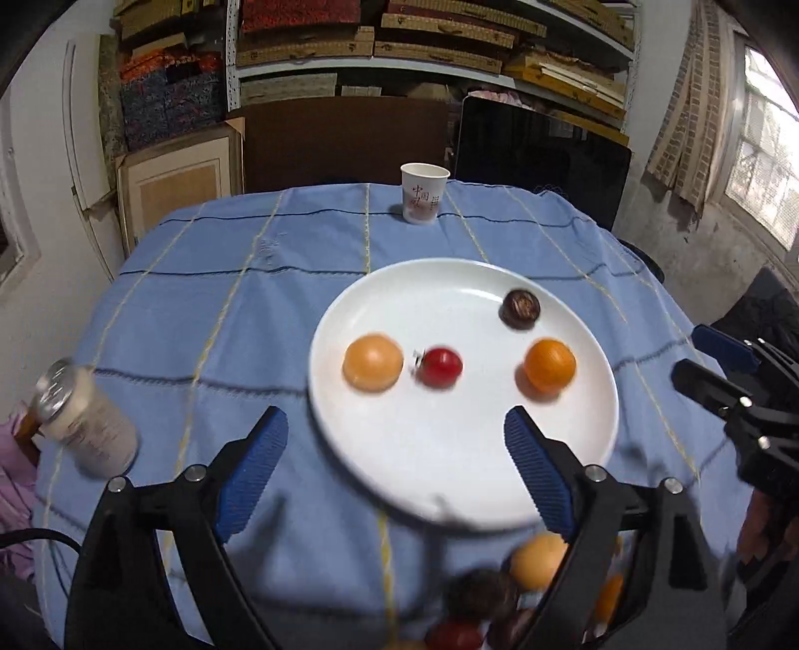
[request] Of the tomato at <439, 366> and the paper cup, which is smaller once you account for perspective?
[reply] tomato
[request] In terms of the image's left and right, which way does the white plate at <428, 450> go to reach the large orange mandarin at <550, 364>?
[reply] right
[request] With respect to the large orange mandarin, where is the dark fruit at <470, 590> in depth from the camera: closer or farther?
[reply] closer
